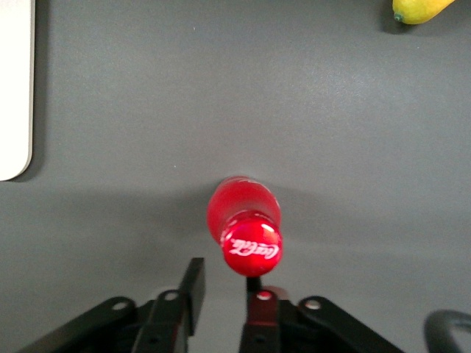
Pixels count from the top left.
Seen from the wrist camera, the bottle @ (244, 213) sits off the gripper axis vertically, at 4cm up.
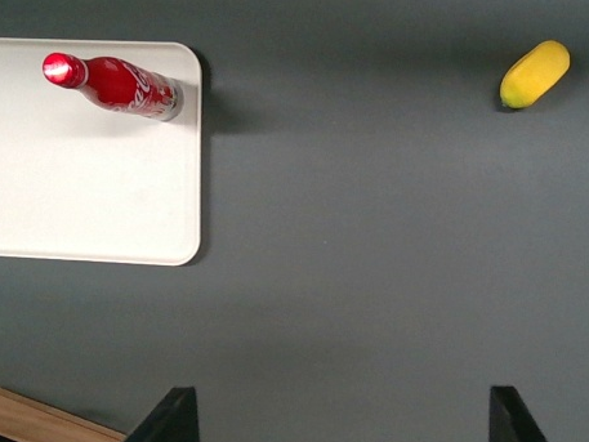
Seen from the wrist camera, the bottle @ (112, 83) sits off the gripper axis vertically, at 15cm up.
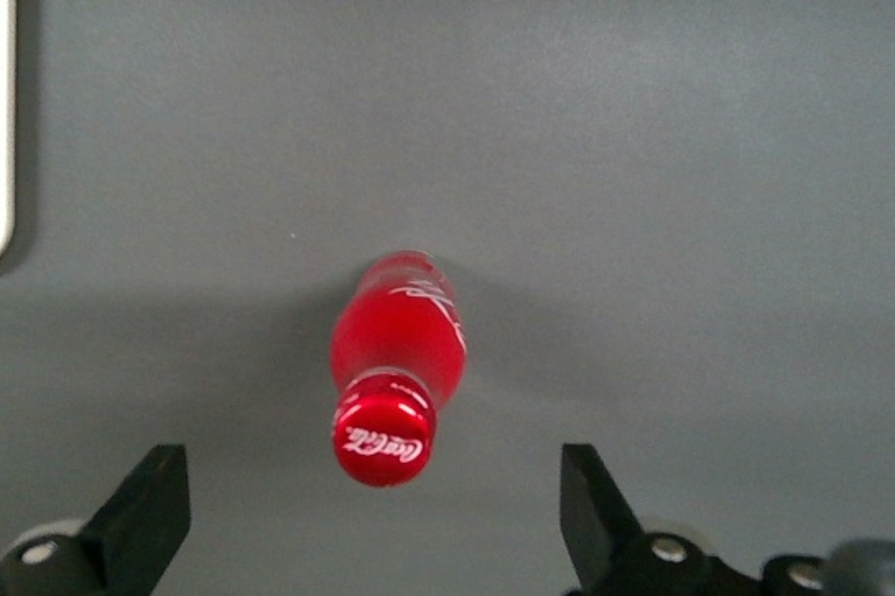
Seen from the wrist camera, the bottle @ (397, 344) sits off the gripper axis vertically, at 1cm up.
